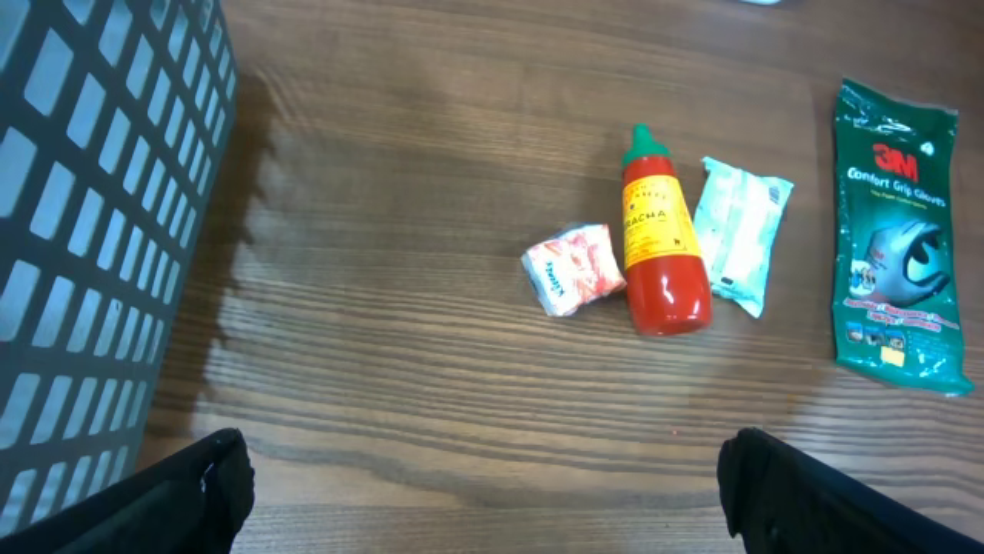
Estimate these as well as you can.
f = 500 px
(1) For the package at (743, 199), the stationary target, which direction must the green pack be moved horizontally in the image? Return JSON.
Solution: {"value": "left"}
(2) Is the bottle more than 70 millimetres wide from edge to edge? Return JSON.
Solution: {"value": false}
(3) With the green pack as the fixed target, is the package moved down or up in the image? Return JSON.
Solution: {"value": "down"}
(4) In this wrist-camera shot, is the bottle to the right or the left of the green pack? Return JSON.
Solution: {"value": "left"}
